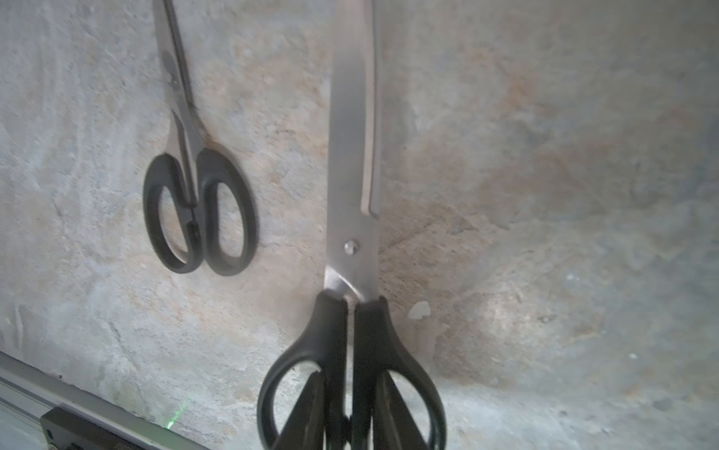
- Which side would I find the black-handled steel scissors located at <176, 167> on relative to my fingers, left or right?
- Left
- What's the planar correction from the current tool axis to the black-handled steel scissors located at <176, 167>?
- 0.084 m to the left / 0.060 m up
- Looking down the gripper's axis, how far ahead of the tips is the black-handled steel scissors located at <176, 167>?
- 0.056 m
